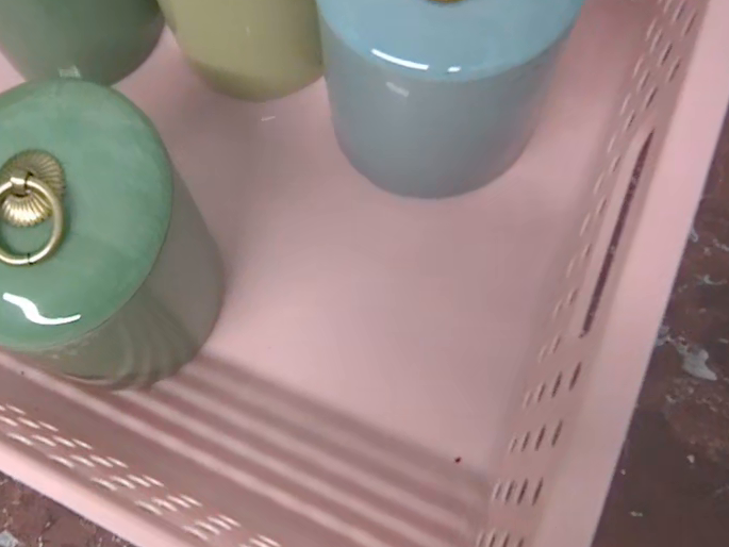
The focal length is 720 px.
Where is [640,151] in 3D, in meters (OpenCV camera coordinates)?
(0.081, -0.034, 0.240)

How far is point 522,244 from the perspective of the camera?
0.28m

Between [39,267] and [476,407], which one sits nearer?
[39,267]

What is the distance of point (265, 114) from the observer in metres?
0.30

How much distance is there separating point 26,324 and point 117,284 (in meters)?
0.03

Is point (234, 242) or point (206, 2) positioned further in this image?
point (234, 242)

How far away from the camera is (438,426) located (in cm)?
26.4

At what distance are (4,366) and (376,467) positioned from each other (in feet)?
0.50

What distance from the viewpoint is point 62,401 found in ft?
0.87

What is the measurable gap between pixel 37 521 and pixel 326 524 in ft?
0.36

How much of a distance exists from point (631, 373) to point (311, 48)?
163mm

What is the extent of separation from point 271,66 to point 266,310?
0.09 metres

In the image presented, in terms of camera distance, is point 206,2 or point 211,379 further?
point 211,379

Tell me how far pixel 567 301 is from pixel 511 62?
78 mm

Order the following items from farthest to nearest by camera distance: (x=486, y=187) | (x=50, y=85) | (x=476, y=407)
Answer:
(x=486, y=187)
(x=476, y=407)
(x=50, y=85)

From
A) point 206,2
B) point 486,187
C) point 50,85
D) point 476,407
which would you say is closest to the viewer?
point 50,85

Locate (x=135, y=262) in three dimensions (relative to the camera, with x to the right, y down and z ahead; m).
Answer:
(-0.065, -0.003, 0.192)

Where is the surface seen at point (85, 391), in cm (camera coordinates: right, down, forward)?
(-11.1, 4.3, 26.7)

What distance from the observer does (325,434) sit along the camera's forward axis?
0.26 metres

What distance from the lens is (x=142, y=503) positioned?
19.7 centimetres

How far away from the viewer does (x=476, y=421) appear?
0.26m

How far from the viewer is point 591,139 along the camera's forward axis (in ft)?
0.96

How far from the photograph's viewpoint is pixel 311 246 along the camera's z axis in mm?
284
